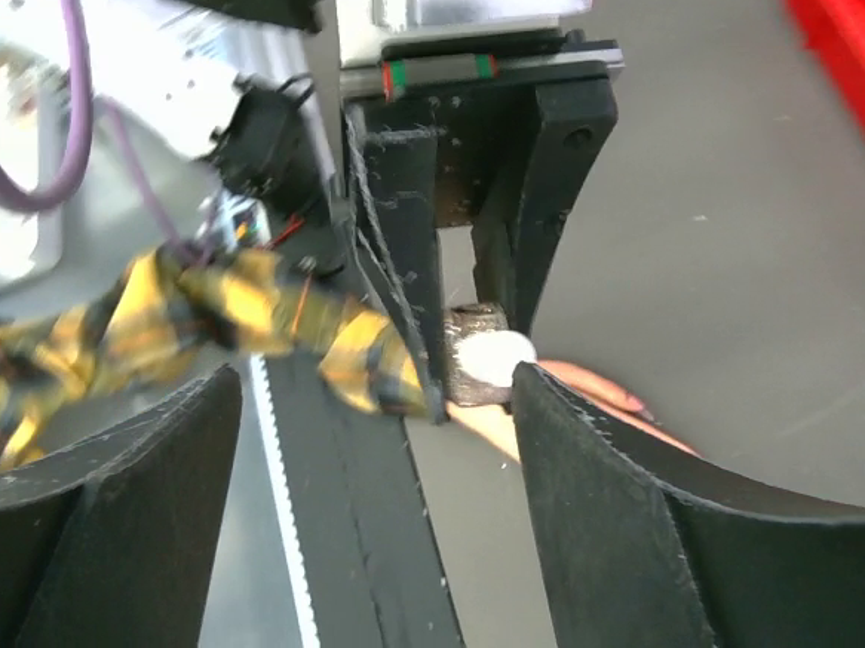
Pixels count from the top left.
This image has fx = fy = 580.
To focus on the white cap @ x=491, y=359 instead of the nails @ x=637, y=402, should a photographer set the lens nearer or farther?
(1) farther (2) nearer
2
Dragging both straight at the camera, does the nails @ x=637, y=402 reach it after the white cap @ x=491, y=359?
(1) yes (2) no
1
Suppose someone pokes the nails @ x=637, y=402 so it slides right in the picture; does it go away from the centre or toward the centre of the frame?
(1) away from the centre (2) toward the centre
1
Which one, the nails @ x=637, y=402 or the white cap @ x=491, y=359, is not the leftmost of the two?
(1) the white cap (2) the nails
2
